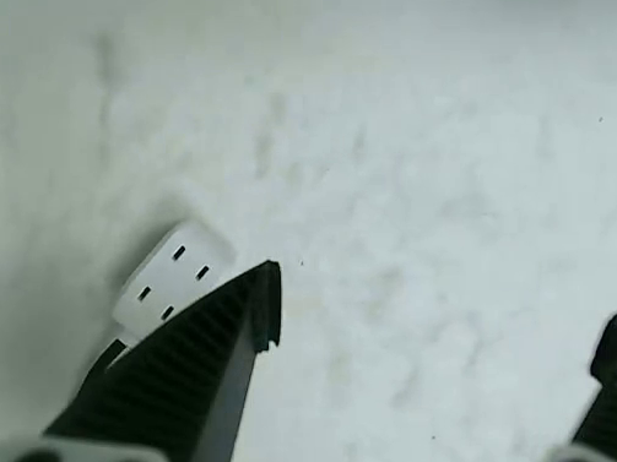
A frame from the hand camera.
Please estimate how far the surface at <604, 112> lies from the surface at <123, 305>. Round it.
22 centimetres
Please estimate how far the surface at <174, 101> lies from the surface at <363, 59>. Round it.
8 centimetres
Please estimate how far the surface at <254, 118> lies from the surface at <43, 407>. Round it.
16 centimetres
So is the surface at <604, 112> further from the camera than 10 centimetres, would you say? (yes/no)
yes
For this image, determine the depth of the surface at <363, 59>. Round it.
22 centimetres
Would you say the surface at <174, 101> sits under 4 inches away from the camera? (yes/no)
no
